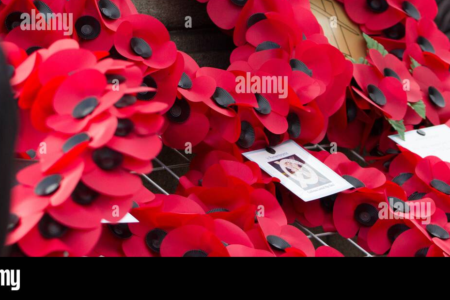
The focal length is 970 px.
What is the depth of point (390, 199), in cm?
115.4
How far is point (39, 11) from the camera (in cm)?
107.6
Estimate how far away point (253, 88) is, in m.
1.180
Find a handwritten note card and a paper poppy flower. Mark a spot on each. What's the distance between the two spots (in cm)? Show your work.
Handwritten note card: at (447, 149), depth ≈ 131.8 cm
Paper poppy flower: at (57, 239), depth ≈ 87.1 cm
Gap across the image ≈ 44.1 cm
Depth gap = 131.8 − 87.1 = 44.7 cm
Straight-line distance = √(gap across the image² + depth gap²) = √(44.1² + 44.7²) = 62.8 cm
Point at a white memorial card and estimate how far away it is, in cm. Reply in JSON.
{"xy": [299, 171], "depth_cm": 117.9}
